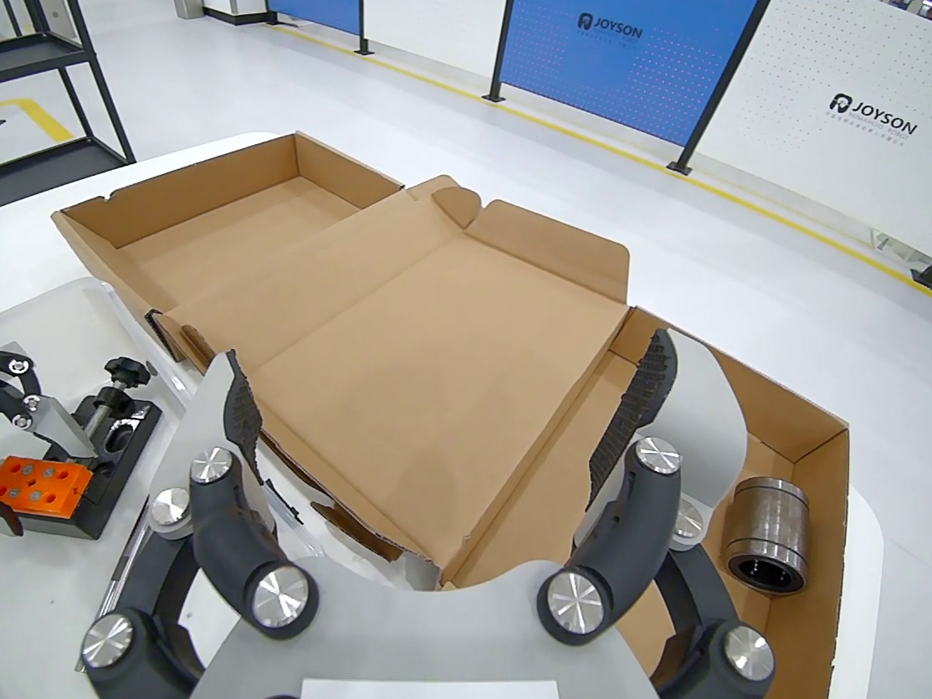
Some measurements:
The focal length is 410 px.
[request] Can I get the width of the steel bearing?
[reply] 6cm.
[request] Find which of the cardboard box and the steel bearing lies farther from the camera.
[reply] The cardboard box.
[request] Please, the length of the steel bearing?
[reply] 8cm.
